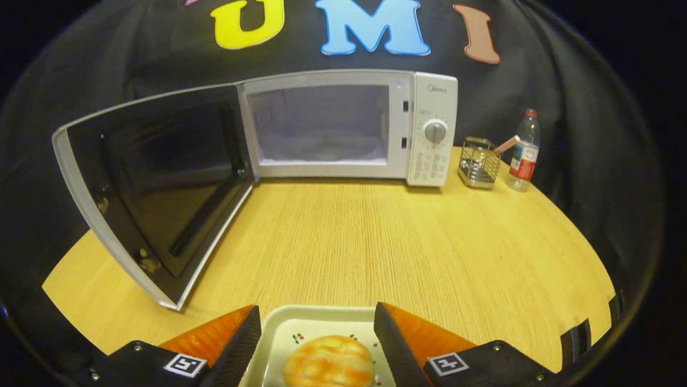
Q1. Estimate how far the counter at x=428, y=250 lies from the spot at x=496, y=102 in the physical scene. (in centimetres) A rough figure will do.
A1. 68 centimeters

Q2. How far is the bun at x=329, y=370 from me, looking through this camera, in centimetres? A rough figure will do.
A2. 12 centimeters

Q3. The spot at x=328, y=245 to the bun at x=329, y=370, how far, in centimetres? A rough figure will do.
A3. 20 centimeters

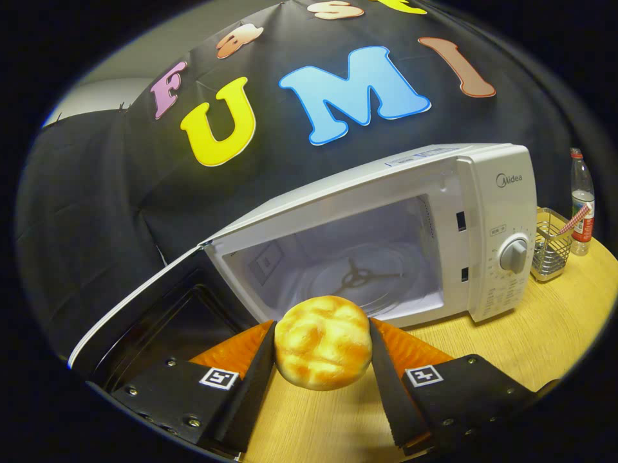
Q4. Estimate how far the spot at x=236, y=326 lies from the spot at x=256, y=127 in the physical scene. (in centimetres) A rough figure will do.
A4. 59 centimeters

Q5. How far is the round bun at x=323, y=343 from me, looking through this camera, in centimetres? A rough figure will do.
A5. 10 centimeters

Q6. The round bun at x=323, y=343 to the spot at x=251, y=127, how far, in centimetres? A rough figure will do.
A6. 65 centimeters

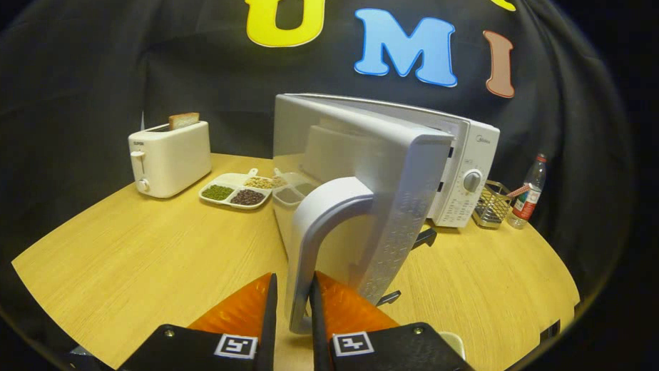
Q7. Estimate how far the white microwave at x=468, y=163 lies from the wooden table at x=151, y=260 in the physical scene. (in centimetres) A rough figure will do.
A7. 55 centimeters

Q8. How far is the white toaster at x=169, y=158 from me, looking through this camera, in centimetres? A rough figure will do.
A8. 40 centimeters

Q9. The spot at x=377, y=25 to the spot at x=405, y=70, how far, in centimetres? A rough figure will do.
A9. 20 centimeters

